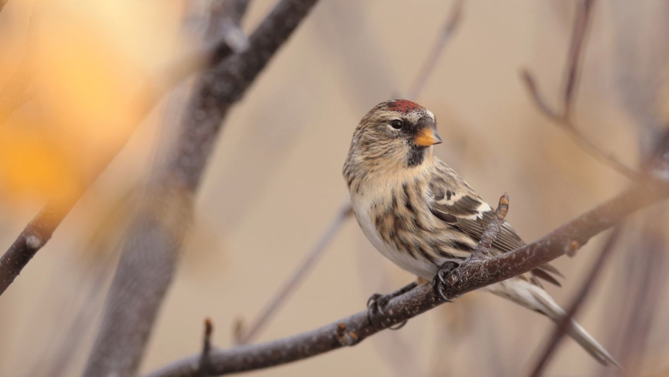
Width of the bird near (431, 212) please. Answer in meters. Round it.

0.06

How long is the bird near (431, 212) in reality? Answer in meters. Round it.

0.12

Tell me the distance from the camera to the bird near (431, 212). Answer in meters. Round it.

0.27

